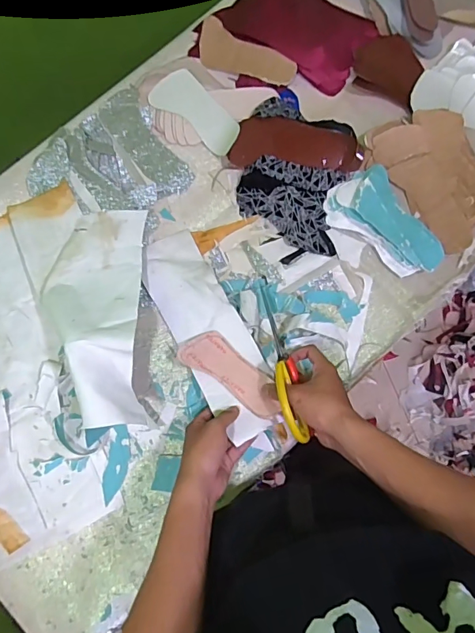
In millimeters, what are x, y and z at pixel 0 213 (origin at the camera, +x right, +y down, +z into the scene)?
(-361, -157, 672)

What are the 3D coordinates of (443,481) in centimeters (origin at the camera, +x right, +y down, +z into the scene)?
(19.5, 15.6, 41.9)

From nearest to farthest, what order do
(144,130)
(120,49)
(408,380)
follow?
(144,130)
(120,49)
(408,380)

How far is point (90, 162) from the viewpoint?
66.9 centimetres

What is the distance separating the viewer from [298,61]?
0.71 metres

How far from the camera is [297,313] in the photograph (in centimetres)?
64.2

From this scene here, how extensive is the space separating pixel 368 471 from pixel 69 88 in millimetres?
1090

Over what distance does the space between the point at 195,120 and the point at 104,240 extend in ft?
0.78

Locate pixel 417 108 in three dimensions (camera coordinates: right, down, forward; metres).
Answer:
(0.281, -0.325, 0.690)

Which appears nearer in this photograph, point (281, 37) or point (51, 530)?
point (51, 530)

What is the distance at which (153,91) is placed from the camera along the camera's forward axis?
0.69 metres

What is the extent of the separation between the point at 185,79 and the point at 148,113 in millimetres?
76

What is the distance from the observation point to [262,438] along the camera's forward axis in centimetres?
63.3

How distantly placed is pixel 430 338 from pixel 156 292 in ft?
3.57

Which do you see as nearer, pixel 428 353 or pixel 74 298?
pixel 74 298

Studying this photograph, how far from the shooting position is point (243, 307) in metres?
0.64

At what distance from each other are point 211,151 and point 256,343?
1.024ft

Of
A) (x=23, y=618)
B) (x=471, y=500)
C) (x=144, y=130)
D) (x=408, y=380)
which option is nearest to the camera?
(x=471, y=500)

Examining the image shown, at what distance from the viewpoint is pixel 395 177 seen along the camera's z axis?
0.69m

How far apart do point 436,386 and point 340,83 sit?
1.04 metres

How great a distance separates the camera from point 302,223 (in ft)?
2.22

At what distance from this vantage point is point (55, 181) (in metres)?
0.66
